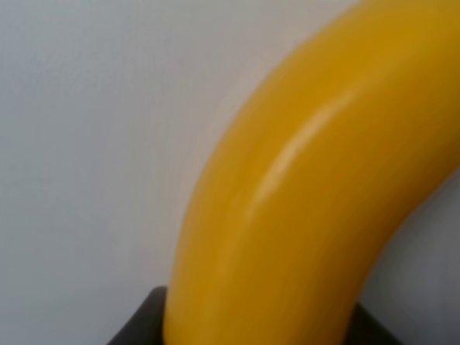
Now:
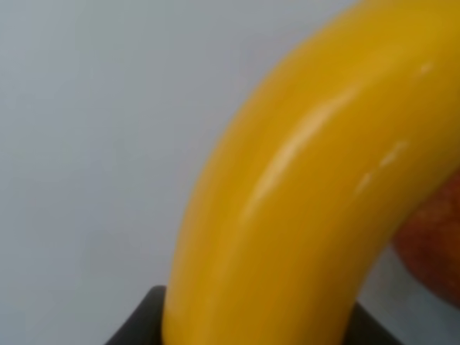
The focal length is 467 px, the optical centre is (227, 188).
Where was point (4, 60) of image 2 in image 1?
out of view
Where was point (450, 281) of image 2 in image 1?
out of view
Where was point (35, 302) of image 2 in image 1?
out of view
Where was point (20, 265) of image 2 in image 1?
out of view
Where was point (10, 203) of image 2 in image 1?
out of view
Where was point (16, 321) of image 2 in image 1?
out of view
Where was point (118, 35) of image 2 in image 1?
out of view
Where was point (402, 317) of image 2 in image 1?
out of view
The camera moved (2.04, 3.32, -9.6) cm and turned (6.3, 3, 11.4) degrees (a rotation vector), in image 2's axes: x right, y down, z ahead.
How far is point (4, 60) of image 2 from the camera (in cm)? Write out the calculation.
Match in image 1: out of view, so can't triangulate
Estimated depth ≈ 18.2 cm
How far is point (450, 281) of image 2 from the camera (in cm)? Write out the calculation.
Match in image 1: out of view, so can't triangulate
Estimated depth ≈ 16.7 cm
